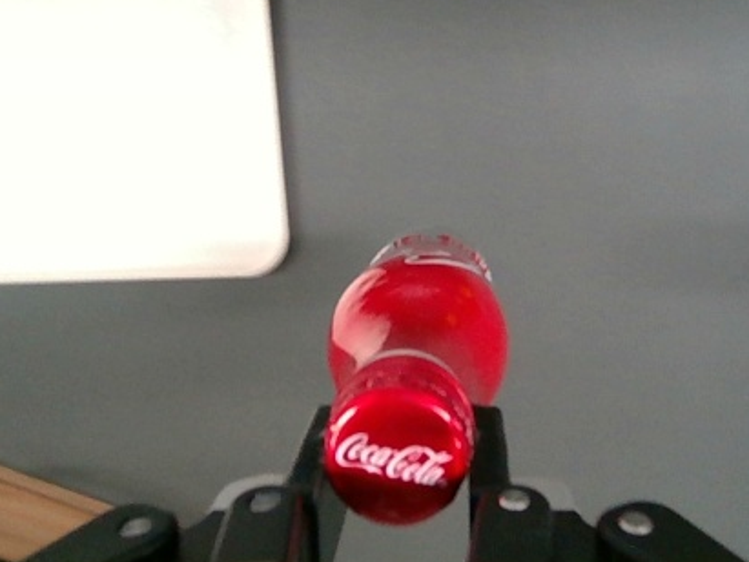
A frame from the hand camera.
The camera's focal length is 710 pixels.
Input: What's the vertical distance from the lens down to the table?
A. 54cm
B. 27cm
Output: A
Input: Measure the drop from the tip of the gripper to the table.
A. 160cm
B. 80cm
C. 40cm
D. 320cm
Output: C
